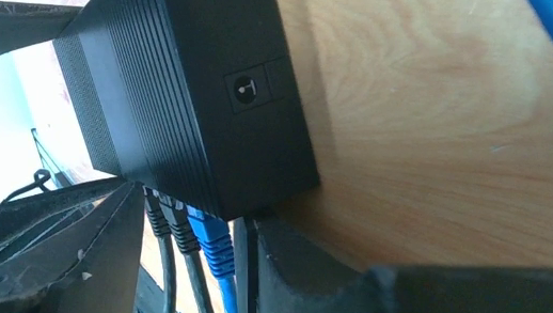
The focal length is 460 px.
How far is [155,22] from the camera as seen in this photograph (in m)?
0.104

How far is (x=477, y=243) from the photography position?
0.087 metres

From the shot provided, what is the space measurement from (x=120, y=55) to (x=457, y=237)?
0.100 m

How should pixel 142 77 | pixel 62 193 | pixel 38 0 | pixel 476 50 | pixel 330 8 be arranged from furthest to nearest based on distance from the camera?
1. pixel 38 0
2. pixel 62 193
3. pixel 142 77
4. pixel 330 8
5. pixel 476 50

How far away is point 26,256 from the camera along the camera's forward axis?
80mm

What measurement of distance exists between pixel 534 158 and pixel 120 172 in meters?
0.142

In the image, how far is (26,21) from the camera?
0.165 metres

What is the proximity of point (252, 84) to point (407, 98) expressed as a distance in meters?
0.035

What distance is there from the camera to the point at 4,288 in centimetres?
6.0

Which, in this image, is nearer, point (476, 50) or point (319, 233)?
point (476, 50)

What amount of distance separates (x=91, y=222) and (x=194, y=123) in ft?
0.108

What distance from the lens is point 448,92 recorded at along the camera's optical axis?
0.081 metres

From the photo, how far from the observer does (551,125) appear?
0.230 ft

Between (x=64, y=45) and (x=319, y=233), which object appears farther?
(x=64, y=45)

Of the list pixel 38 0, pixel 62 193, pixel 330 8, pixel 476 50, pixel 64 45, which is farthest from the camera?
pixel 38 0

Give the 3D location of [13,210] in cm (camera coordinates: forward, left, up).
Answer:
(15.0, 9.3, -1.9)

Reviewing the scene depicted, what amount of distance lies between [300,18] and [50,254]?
7.2 cm

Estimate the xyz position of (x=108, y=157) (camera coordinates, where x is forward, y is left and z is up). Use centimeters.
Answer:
(18.4, 7.0, -0.1)

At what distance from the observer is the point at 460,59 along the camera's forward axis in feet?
0.252

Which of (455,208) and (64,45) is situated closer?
(455,208)

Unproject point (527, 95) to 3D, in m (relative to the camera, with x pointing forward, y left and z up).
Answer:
(0.071, -0.035, 0.009)

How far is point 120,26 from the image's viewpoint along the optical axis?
124 mm
